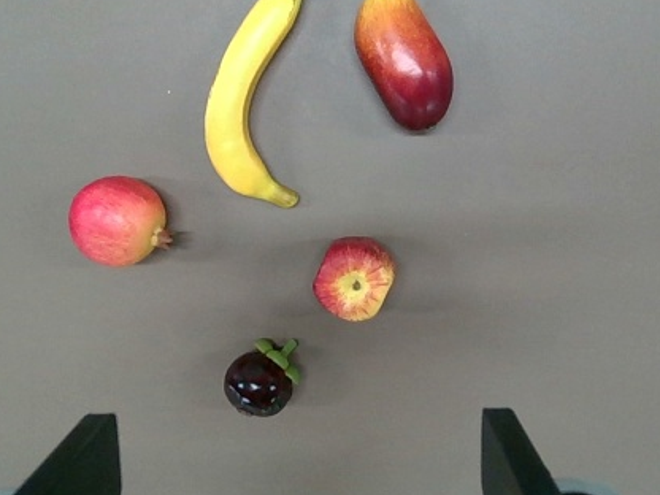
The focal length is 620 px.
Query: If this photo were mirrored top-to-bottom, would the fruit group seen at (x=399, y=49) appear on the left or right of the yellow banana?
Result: Right
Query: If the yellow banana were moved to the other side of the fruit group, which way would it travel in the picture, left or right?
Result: Right
